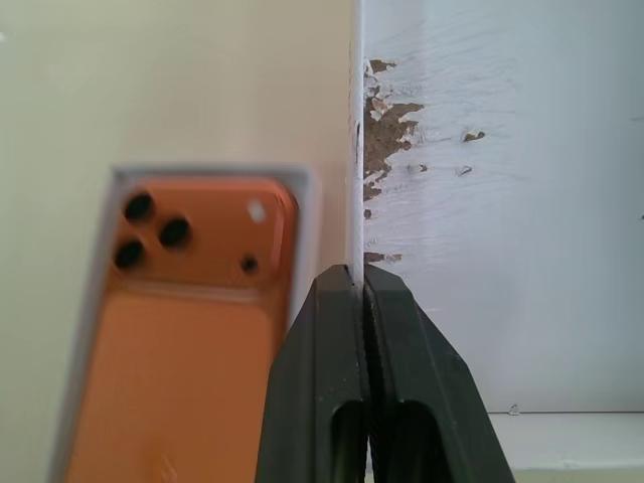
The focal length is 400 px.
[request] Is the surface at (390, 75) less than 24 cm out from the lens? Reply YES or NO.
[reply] YES.
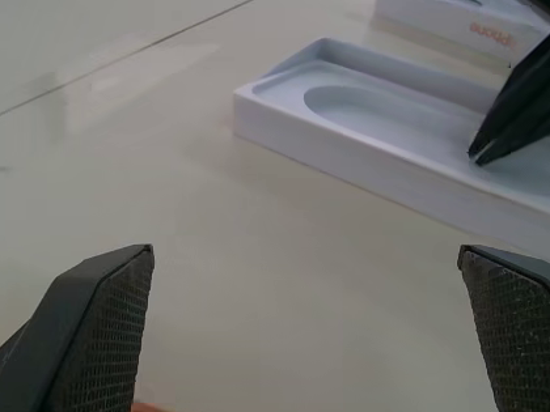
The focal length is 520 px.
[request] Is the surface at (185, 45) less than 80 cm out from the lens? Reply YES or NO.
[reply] YES.
